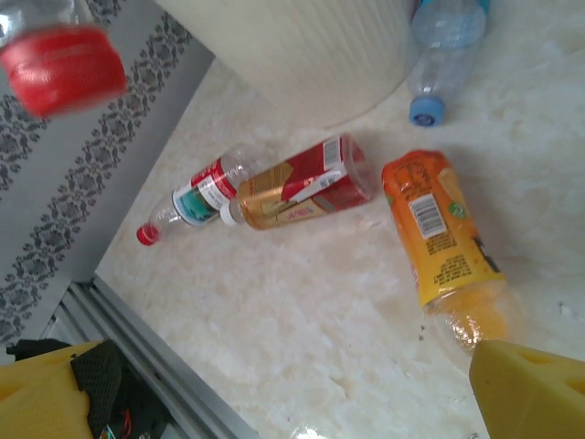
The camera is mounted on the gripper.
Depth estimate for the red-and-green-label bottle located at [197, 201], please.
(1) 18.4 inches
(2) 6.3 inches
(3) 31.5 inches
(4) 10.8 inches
1
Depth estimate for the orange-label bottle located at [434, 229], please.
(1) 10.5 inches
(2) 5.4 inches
1
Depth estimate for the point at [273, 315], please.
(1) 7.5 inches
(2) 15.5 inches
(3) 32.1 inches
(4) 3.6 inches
2
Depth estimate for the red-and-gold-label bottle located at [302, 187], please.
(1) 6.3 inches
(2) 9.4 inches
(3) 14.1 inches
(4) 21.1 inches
3
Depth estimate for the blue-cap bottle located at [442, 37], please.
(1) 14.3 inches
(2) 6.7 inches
1
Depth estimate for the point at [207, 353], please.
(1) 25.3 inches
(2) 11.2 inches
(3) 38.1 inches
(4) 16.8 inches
4
